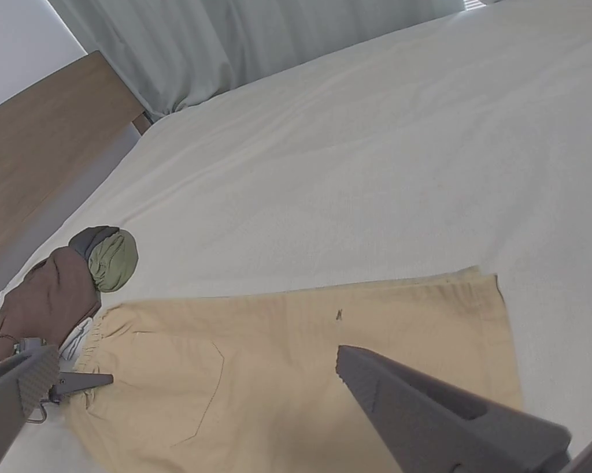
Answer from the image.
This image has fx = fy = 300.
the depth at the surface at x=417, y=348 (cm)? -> Around 26.6cm.
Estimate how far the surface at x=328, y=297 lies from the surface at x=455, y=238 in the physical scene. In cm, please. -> Around 15.8cm.
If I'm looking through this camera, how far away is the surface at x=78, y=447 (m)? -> Around 0.269m.
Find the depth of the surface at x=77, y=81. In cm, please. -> Around 93.7cm.
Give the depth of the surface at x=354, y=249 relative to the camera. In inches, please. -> Around 14.5in.
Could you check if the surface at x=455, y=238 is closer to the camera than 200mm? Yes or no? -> No.
